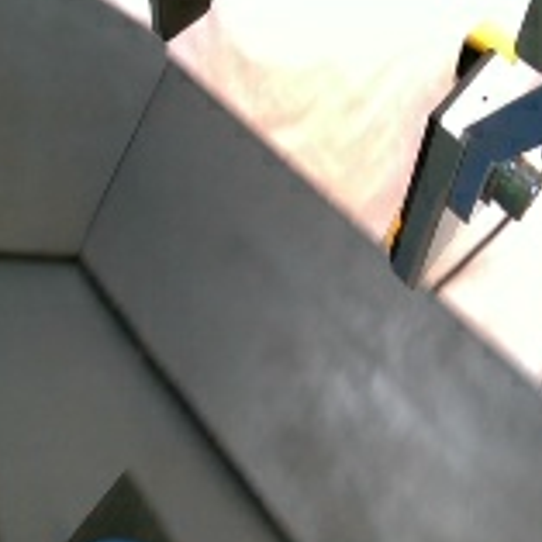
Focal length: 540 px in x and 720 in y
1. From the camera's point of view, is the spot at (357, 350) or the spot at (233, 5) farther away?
The spot at (233, 5).
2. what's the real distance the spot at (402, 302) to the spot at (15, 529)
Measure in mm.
317 mm.
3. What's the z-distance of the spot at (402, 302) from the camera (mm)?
464 mm.
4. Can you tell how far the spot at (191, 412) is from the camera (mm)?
422 mm.
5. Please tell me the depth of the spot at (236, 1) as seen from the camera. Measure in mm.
657 mm.
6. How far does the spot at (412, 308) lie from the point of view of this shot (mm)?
461 mm.
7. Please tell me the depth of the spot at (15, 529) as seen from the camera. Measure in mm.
271 mm.
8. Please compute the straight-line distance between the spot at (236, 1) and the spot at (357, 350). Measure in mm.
385 mm.
